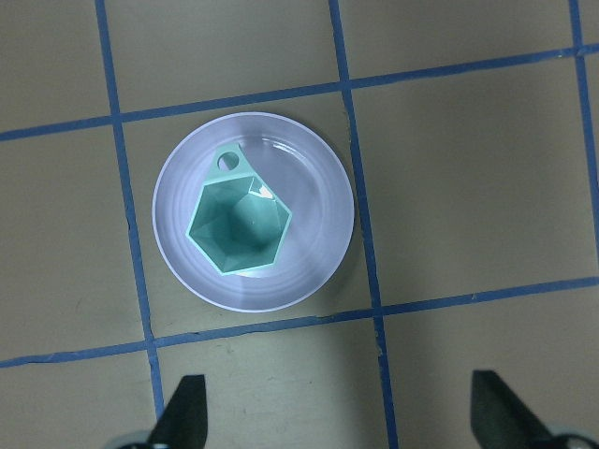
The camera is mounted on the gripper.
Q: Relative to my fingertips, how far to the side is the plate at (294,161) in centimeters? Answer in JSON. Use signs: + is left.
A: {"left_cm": 2.3}
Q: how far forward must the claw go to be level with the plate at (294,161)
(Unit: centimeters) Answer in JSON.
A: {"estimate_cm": 29.9}
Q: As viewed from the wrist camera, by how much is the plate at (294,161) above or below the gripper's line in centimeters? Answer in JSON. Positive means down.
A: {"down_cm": -9.1}
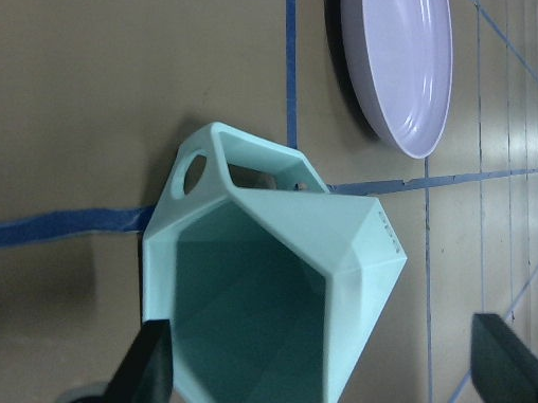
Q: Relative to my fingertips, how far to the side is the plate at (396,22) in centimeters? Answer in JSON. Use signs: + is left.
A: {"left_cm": -8.1}
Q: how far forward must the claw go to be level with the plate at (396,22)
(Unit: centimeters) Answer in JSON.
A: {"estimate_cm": 26.1}
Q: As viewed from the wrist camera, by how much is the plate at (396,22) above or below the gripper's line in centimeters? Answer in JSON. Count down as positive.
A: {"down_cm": -13.5}
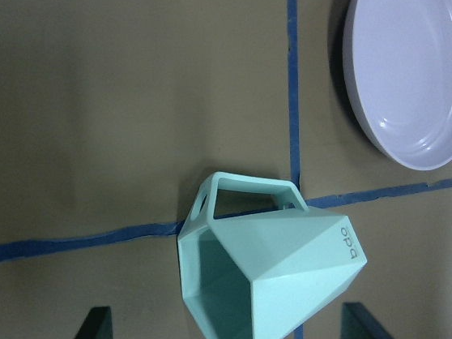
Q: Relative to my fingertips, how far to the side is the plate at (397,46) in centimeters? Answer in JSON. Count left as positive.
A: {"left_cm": -16.9}
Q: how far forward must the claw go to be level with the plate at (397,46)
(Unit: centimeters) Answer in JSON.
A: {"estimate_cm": 20.0}
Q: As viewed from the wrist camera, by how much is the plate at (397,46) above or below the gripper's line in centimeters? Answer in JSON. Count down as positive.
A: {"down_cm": -15.5}
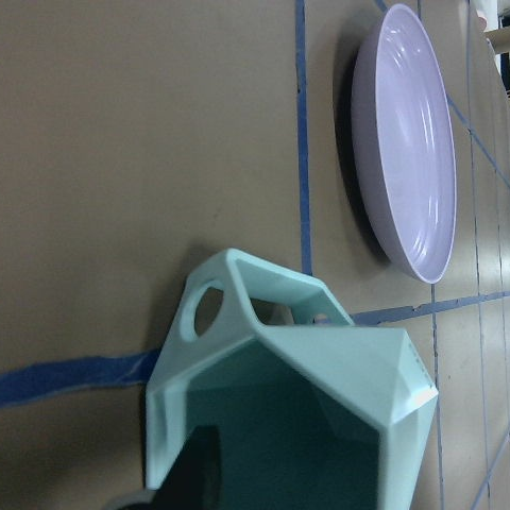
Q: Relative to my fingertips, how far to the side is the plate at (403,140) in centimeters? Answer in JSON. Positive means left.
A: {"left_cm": -4.5}
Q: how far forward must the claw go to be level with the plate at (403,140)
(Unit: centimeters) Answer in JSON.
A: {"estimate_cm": 25.4}
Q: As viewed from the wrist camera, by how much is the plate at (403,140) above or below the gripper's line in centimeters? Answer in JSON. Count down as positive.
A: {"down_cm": -12.4}
